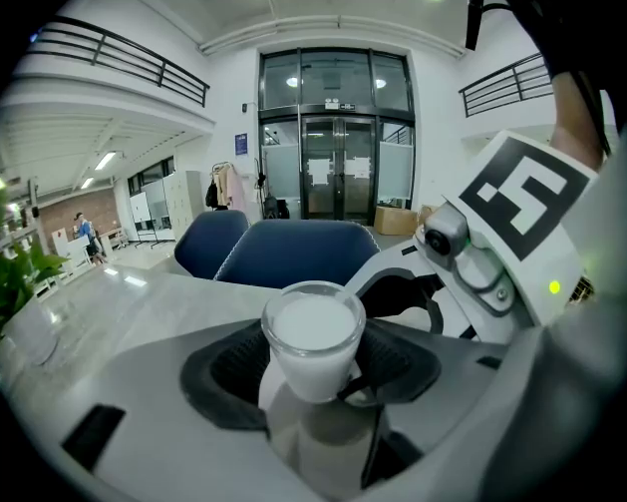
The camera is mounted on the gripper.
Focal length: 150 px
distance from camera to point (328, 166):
3.1 metres
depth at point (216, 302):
0.2 metres
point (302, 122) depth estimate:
2.7 metres
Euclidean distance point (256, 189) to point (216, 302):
2.9 metres
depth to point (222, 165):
2.5 metres
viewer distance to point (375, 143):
2.8 metres
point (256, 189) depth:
2.6 metres
